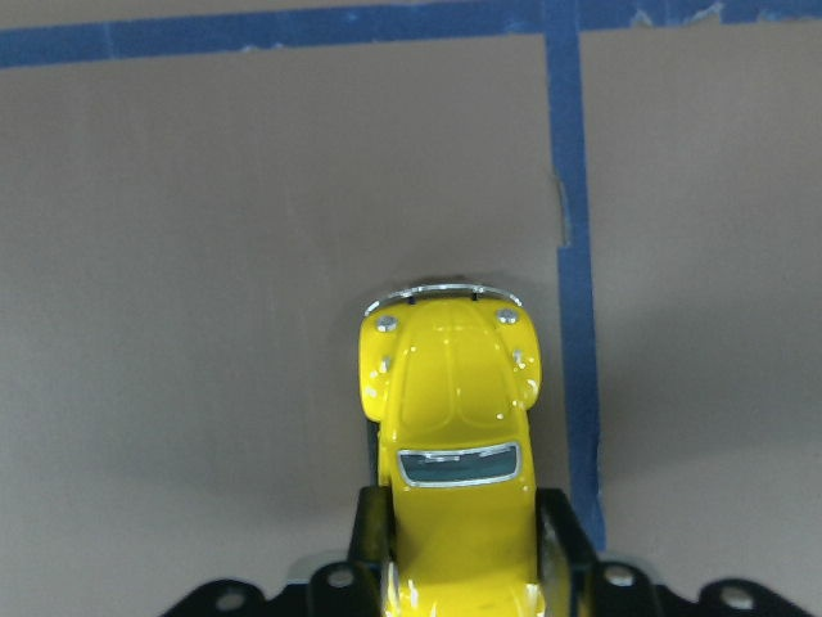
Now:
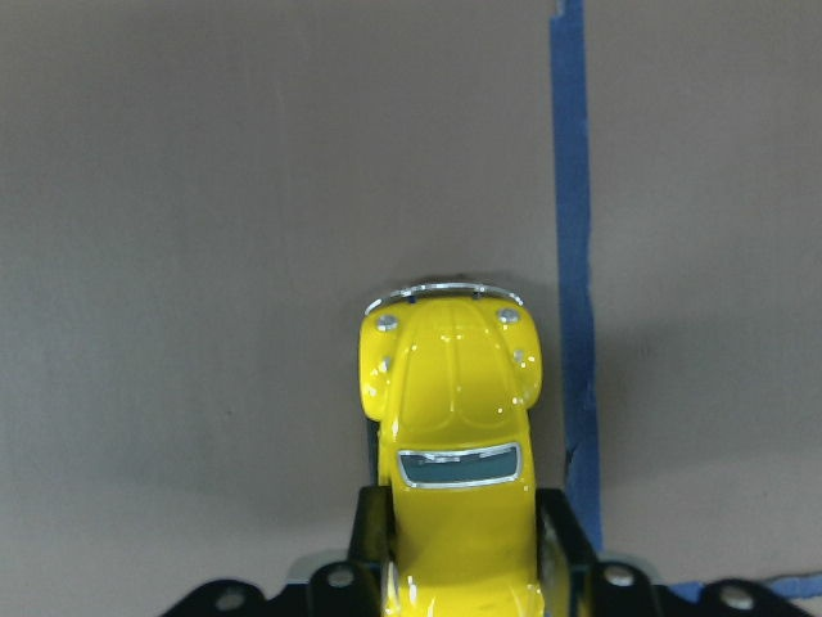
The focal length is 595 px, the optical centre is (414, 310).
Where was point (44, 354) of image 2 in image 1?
[87, 573]
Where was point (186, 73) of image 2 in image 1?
[218, 313]
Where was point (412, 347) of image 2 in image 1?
moved
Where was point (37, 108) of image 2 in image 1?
[78, 351]
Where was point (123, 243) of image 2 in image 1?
[160, 470]
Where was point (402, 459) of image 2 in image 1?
moved
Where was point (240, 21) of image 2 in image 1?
[268, 264]
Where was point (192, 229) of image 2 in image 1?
[224, 454]
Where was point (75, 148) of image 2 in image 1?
[114, 385]
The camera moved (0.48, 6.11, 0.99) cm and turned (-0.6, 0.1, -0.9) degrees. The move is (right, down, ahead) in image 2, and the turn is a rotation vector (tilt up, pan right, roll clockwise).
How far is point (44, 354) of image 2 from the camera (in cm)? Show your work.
Same point in image 1: (87, 573)
Lens distortion: small
With the camera's turn undone = (87, 573) rotated by (0.6, -0.1, 0.9) degrees = (83, 561)
Parallax in y = 561 - 354 = 207 px
Pixels from centre = 561 - 310 = 251 px
Depth = (focal length * move down - pixels from centre * move ahead) / parallax = (595 * 6.11 - 251 * 0.99) / 207 = (3635.45 - 248.49) / 207 = 3386.96 / 207 = 16.4 cm
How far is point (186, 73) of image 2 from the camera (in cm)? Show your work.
Same point in image 1: (218, 313)
Lens distortion: small
With the camera's turn undone = (218, 313) rotated by (0.6, -0.1, 0.9) degrees = (217, 304)
Parallax in y = 304 - 73 = 231 px
Pixels from centre = 304 - 310 = -6 px
Depth = (focal length * move down - pixels from centre * move ahead) / parallax = (595 * 6.11 - (-6) * 0.99) / 231 = (3635.45 - (-5.94)) / 231 = 3641.39 / 231 = 15.8 cm
